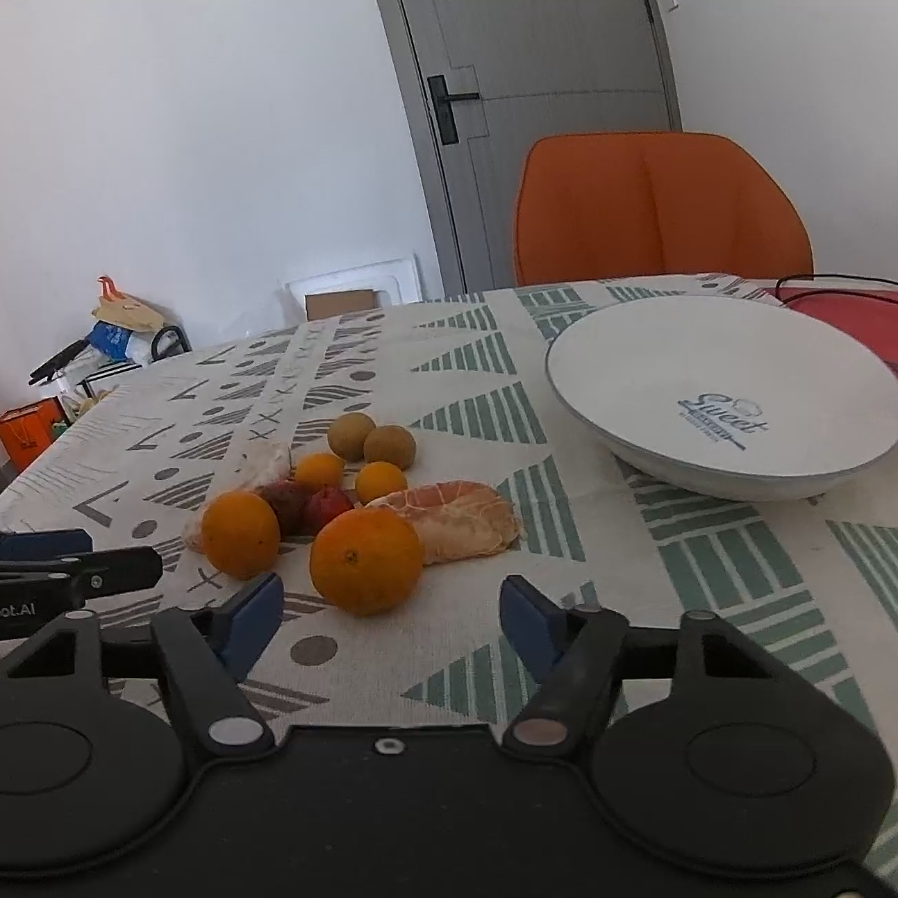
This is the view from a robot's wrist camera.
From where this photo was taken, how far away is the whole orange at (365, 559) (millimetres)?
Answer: It's 181 millimetres away.
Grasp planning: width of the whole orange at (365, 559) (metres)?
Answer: About 0.041 metres across.
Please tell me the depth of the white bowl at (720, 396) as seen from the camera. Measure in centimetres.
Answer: 25.3 centimetres, roughly.
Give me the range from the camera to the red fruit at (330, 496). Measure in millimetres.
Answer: About 237 millimetres from the camera.
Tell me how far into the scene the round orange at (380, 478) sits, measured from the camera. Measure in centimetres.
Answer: 24.0 centimetres from the camera.
